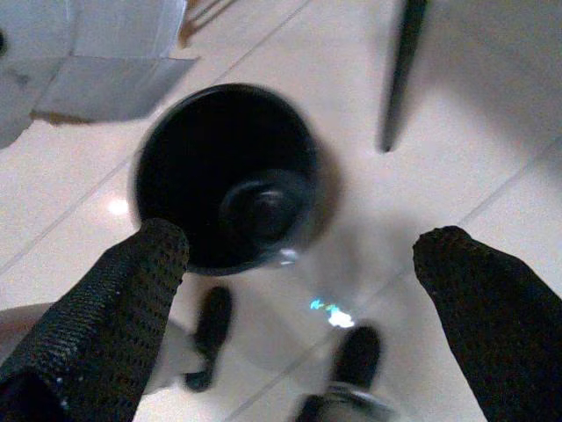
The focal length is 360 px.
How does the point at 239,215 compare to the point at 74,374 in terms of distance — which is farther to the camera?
the point at 239,215

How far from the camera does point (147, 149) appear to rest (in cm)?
47.7

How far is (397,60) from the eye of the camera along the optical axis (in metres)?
0.422

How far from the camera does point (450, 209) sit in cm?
60.7

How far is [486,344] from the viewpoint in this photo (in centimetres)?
7.2

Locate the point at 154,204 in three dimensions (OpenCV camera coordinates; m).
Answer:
(-0.174, -0.004, 0.488)

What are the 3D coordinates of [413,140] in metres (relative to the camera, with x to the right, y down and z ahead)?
(0.234, -0.120, 0.637)

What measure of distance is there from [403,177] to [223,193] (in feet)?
1.077

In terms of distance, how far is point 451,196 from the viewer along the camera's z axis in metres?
0.610

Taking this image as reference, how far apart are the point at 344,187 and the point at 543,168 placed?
1.060ft

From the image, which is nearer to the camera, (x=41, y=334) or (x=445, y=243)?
(x=41, y=334)

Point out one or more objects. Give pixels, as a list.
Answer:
- bin (224, 171)

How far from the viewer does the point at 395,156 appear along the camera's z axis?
2.095ft

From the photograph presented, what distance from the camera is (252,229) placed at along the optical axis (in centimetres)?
66.6

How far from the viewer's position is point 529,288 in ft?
0.215

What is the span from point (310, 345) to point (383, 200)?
0.281m

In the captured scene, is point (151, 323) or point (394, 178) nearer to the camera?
point (151, 323)

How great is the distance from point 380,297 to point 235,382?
0.296 metres
